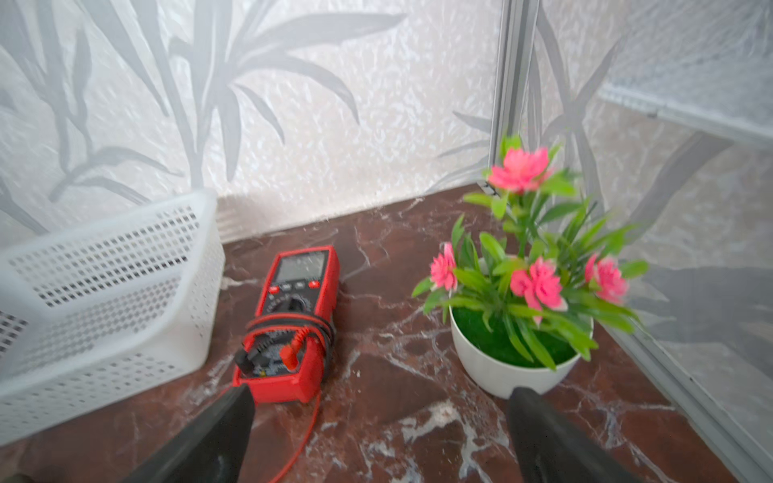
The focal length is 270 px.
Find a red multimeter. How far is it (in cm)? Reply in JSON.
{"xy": [297, 322], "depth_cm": 25.9}
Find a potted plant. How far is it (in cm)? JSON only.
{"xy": [523, 325], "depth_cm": 16.6}
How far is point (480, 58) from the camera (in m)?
0.42
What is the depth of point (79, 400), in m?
0.27
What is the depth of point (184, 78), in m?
0.38
